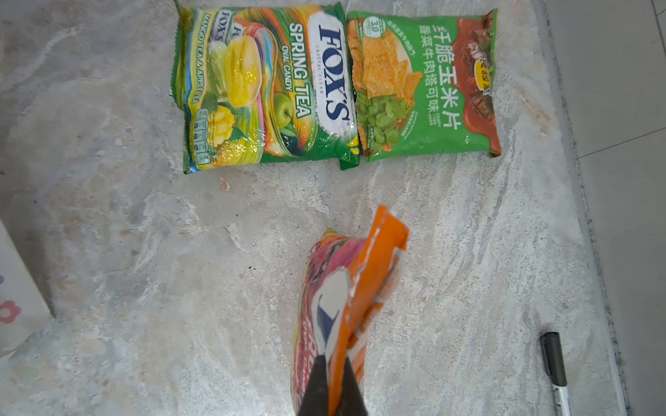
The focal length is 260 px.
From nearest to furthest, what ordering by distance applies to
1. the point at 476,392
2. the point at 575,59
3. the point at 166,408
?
the point at 166,408, the point at 476,392, the point at 575,59

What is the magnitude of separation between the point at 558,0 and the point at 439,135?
27.2 cm

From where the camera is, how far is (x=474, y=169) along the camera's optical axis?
258 mm

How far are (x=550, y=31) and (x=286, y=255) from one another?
41.2 cm

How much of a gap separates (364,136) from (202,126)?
0.131 metres

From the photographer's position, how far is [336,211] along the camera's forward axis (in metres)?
0.235

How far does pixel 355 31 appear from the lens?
0.240 m

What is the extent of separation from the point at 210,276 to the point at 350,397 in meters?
0.181

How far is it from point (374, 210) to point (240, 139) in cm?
12.6

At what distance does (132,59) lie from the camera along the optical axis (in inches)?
9.26

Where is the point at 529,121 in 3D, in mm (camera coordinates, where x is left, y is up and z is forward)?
(-201, 82, 272)

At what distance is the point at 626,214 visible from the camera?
280 millimetres

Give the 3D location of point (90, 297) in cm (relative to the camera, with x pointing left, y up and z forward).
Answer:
(19.2, -6.6, 20.2)

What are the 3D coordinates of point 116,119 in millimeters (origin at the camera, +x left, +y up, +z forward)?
(185, 70, 225)

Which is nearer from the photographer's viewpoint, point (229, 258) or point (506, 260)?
point (229, 258)

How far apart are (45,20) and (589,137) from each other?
1.824 feet

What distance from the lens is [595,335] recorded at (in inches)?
9.73

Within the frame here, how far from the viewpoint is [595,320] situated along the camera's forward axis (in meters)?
0.249

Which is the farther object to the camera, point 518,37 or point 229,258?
point 518,37

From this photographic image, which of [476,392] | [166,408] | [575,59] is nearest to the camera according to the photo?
[166,408]

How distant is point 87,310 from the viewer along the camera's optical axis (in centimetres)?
20.0

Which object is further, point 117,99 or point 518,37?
point 518,37

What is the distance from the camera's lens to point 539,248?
25.3 centimetres
